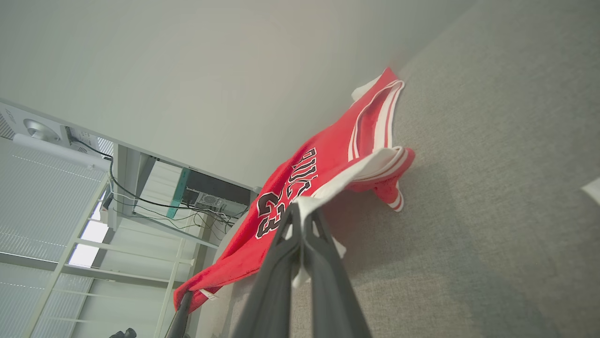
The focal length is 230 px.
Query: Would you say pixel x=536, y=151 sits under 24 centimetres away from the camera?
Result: yes
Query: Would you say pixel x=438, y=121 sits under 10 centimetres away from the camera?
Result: no
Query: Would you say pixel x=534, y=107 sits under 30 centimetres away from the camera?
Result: yes
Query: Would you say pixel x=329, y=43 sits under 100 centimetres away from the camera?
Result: yes
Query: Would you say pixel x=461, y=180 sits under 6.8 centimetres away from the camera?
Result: no
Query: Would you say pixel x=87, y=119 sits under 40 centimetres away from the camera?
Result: no
